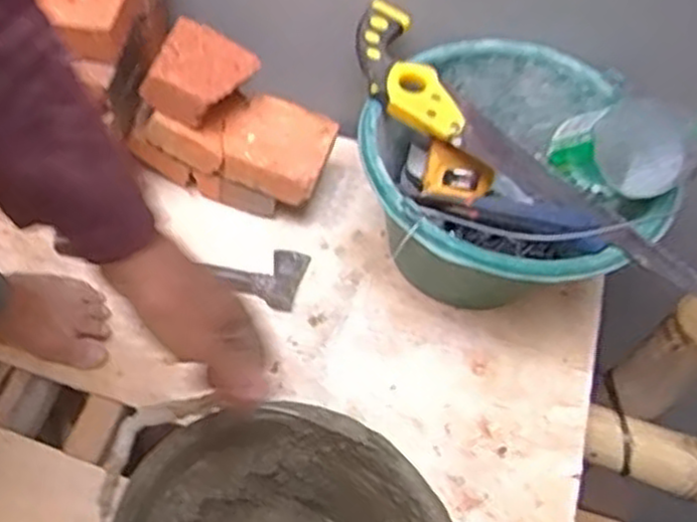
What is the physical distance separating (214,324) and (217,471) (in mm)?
231

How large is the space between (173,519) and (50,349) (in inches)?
10.76

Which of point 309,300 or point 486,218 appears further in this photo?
point 309,300

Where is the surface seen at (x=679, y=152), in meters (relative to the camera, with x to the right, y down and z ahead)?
(0.256, -0.088, 0.690)

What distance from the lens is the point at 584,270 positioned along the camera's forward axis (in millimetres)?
706

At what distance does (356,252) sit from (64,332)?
0.335 metres

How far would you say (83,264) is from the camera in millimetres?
817

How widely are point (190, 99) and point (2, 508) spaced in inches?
17.64

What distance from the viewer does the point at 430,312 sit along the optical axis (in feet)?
2.812

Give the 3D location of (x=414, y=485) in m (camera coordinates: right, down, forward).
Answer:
(0.044, 0.165, 0.585)

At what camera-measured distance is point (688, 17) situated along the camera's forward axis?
2.401 feet

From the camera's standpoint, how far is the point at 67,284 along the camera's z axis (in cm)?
78.7

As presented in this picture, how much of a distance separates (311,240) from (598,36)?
1.129 ft

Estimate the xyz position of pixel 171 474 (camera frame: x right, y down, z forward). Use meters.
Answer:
(-0.139, 0.169, 0.583)

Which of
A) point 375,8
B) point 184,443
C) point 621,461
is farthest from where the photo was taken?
point 621,461

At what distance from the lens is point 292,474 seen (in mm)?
631

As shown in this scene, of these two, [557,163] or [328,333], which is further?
[328,333]

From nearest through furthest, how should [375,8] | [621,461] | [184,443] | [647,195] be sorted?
[184,443] < [647,195] < [375,8] < [621,461]

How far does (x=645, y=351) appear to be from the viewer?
86.9 cm

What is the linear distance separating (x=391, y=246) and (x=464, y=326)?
11.9 cm

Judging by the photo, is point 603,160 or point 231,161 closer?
point 603,160

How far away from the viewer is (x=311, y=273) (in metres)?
0.867

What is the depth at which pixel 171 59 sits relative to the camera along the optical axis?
0.764 meters
